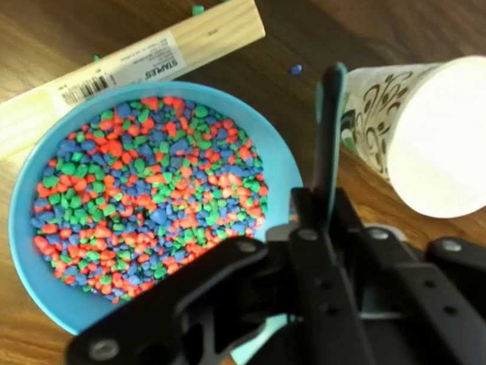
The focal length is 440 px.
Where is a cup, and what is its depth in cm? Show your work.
Pixel: (437, 118)
Opposite edges: (430, 64), (447, 217)
Span in pixels = √((447 − 430)² + (217 − 64)²) = 154 px
Physical span ≈ 8.5 cm
Distance = focal length × physical span / span in pixels = 440 × 8.5 / 154 = 24.3 cm
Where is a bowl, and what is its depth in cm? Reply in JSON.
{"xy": [76, 308], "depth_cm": 27.6}
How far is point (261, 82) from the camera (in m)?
0.32
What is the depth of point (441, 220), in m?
0.39
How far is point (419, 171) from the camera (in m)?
0.23
